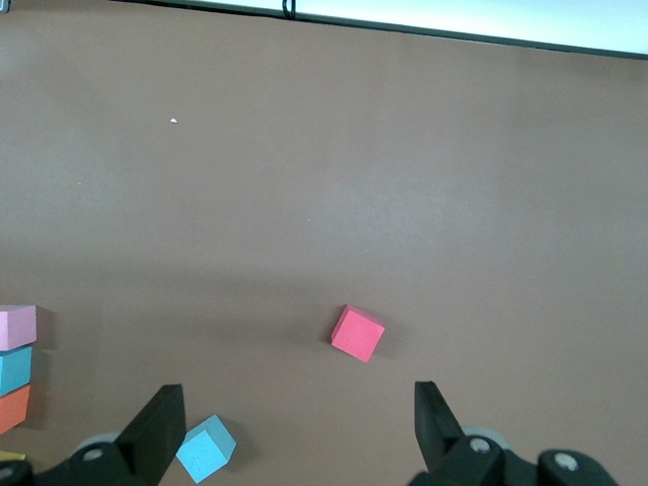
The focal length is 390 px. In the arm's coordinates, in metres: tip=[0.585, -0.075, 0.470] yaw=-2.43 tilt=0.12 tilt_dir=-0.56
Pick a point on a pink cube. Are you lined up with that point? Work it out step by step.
Pink cube: pixel (356, 334)
Going straight down, the gripper lands at: (327, 280)
Gap right in the picture ~ 0.043 m
Gap up in the picture ~ -0.076 m
Picture right, in the arm's axes = (cos(yaw), sin(yaw)) = (cos(-2.43), sin(-2.43)) = (-0.757, -0.653)
Picture up, in the arm's axes = (-sin(yaw), cos(yaw)) = (0.653, -0.757)
Move = gap right * picture right + gap up * picture up = 0.043 * (-0.757, -0.653) + (-0.076) * (0.653, -0.757) = (-0.082, 0.029) m
Goal = tip + move = (0.585, -0.075) + (-0.082, 0.029) = (0.503, -0.046) m
Length of the move = sqrt((-0.082)**2 + 0.029**2) = 0.087 m
Lined up (within 0.02 m)? 0.087 >= 0.02, so no
